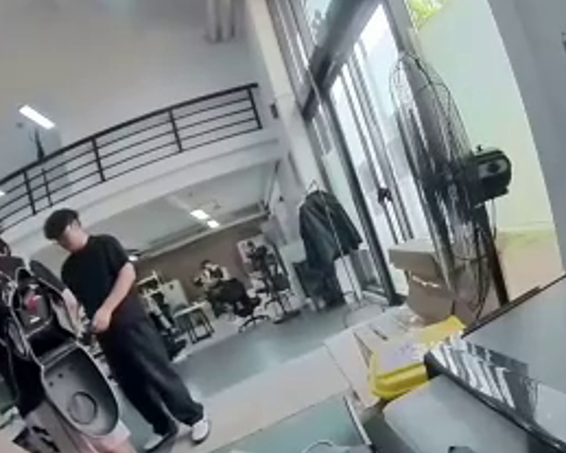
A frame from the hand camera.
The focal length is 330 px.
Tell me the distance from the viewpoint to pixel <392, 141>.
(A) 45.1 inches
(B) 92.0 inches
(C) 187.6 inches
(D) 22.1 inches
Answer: B
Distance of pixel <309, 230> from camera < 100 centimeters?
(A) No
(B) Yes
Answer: A
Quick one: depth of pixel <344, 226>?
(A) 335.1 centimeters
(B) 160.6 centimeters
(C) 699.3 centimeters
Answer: A
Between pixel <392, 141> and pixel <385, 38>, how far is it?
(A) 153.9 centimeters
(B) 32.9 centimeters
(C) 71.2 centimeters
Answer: C
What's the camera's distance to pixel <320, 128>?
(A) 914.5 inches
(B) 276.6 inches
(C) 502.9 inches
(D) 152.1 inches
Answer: D
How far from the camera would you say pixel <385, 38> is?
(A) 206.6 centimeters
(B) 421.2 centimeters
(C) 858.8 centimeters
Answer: A
